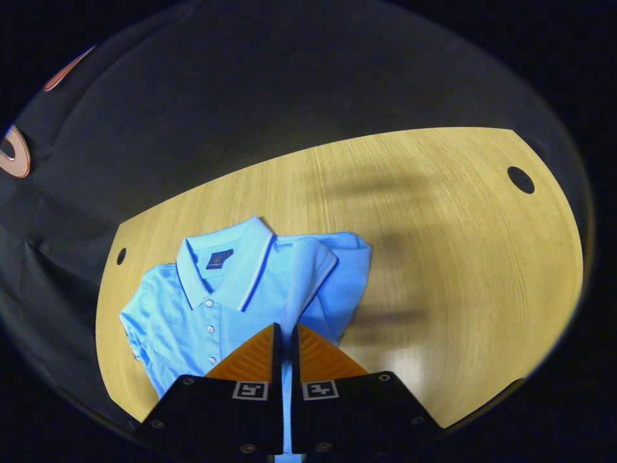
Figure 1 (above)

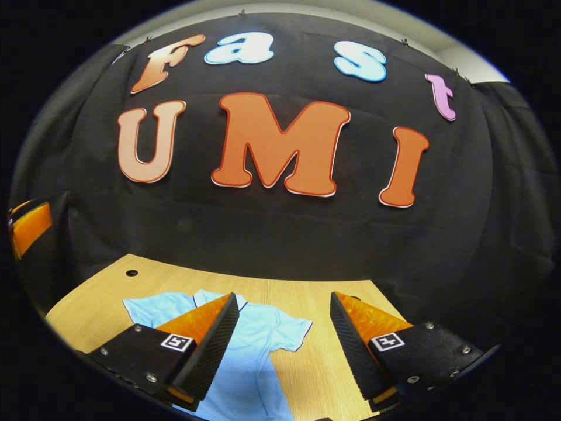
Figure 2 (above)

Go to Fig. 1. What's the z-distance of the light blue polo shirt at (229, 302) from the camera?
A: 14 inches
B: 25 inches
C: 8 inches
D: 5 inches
C
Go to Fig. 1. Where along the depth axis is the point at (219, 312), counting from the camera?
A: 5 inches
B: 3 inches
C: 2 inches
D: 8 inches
D
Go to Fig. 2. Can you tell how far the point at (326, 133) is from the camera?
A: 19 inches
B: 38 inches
A
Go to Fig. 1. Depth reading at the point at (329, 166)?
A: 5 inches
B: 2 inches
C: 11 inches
C
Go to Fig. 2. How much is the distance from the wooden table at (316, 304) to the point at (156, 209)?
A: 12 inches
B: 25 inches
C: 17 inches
B
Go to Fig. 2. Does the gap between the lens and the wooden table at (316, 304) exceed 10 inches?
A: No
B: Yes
B
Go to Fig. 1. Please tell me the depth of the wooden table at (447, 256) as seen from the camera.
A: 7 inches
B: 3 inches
A
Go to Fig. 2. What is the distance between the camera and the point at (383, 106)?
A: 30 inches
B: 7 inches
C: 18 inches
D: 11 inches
C
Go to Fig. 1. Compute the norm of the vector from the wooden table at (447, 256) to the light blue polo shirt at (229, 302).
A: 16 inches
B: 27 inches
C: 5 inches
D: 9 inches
D
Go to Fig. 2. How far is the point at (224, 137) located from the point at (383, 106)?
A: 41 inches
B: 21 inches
B
